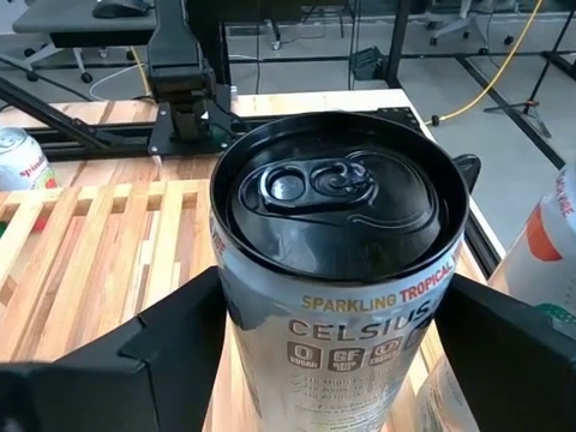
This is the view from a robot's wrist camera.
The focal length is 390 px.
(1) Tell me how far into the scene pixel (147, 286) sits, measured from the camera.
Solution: Depth: 25.4 centimetres.
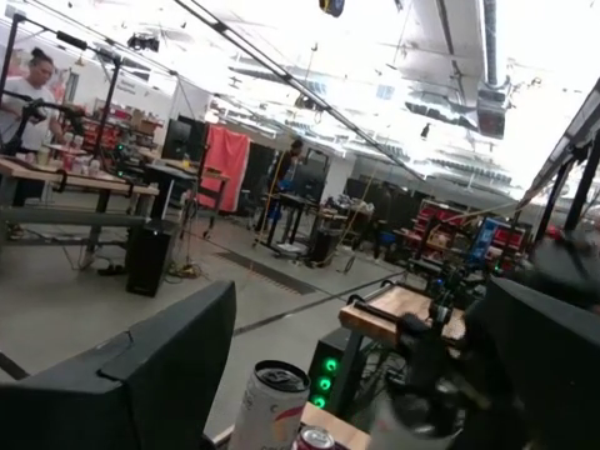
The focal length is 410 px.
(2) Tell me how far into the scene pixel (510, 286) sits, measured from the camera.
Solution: Depth: 9.4 centimetres.
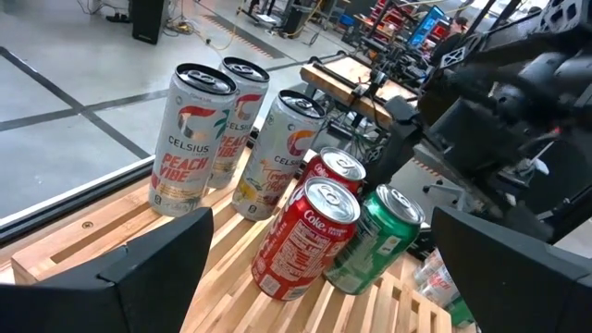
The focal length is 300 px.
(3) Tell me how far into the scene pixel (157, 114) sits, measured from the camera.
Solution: Depth: 221.6 centimetres.
